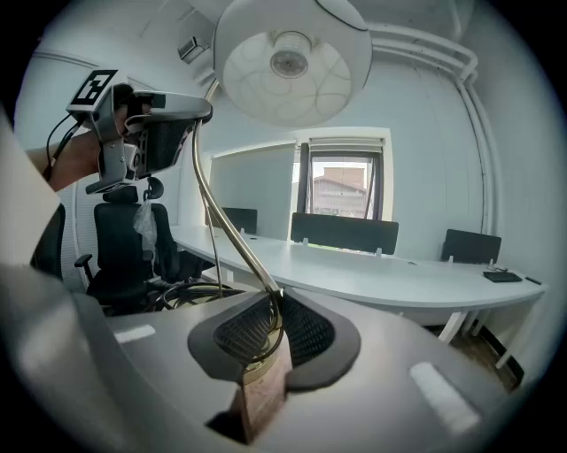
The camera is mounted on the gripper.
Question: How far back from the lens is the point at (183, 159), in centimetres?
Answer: 135.4 centimetres.

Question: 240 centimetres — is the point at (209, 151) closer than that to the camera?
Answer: Yes.

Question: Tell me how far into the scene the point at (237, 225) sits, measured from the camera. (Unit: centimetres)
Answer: 131.8 centimetres.

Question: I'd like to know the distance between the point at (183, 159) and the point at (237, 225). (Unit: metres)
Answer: 1.138 metres.

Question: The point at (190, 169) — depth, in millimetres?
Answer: 1443 millimetres.

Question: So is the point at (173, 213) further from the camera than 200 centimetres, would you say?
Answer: No.

